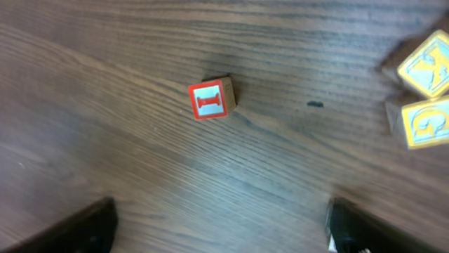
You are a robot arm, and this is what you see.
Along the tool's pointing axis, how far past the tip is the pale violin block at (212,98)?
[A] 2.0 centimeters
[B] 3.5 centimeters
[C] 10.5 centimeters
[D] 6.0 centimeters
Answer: C
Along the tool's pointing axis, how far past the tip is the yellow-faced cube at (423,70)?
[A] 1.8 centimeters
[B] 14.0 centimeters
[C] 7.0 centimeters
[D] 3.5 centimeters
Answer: C
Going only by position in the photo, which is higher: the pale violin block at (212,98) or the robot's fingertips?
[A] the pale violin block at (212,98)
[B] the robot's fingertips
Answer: A
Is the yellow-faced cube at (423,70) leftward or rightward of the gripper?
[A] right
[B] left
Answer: A
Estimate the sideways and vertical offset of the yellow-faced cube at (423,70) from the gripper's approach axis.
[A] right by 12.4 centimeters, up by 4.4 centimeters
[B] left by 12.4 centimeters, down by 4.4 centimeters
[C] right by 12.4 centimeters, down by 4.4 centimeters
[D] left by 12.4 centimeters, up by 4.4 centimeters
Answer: A
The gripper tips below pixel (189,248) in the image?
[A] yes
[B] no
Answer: B
